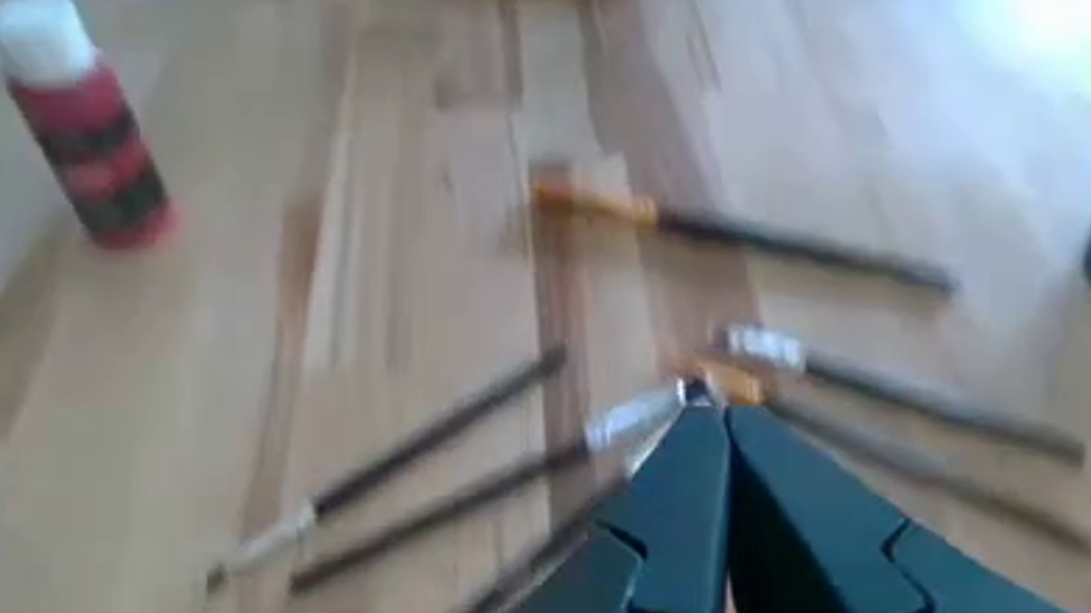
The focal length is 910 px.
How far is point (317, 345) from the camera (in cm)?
33.9
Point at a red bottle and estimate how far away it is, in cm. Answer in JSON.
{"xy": [57, 71], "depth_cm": 30.7}
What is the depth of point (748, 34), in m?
0.50
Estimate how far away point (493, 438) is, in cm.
31.8
